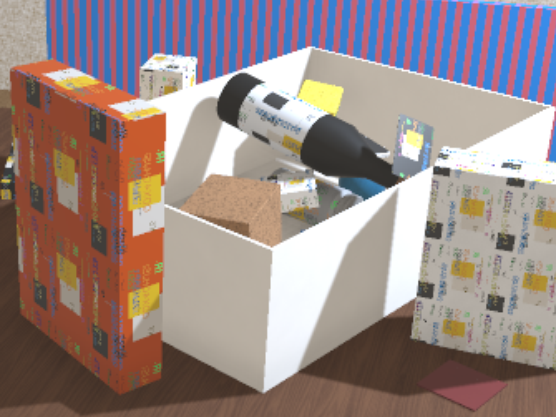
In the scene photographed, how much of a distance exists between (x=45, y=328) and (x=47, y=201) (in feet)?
0.544

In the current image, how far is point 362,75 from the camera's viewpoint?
5.623 feet

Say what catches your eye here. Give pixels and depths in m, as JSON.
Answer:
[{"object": "card", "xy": [412, 147], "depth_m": 1.450}, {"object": "box", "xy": [505, 255], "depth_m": 1.228}, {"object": "bottle", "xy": [301, 130], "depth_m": 1.489}]

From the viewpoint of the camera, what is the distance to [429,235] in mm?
1243

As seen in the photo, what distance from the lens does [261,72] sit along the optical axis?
1673 millimetres

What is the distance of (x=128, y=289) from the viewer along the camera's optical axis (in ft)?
3.635

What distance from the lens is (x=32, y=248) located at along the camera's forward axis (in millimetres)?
1223

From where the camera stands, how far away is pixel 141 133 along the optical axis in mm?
1048

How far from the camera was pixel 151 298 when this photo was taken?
113.5 centimetres

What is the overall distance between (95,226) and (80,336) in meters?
0.150

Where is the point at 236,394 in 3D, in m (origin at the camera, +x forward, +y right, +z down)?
(1.172, -0.044, 0.197)

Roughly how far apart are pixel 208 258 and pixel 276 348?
0.118 metres

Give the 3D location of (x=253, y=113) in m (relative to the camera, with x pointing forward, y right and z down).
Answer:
(1.526, -0.034, -0.130)

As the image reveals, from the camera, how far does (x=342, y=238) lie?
1.210 m

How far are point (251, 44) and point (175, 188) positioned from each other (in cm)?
53.4
